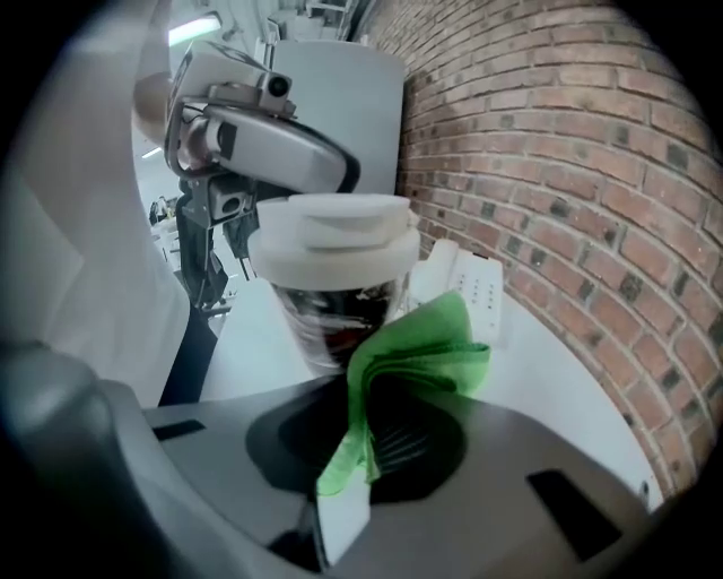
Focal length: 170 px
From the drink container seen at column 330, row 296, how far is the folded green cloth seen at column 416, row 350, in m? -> about 0.070 metres
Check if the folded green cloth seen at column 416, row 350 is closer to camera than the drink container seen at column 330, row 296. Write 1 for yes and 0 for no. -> 0
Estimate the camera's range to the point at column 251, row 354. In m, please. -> about 0.211 metres
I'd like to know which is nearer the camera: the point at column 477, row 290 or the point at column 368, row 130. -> the point at column 477, row 290
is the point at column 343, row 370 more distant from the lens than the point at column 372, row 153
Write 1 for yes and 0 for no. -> 0
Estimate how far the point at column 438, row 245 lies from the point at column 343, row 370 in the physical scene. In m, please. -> about 0.321 metres
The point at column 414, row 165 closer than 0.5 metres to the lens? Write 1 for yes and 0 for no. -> 0
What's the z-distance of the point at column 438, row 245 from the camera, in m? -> about 0.337 metres
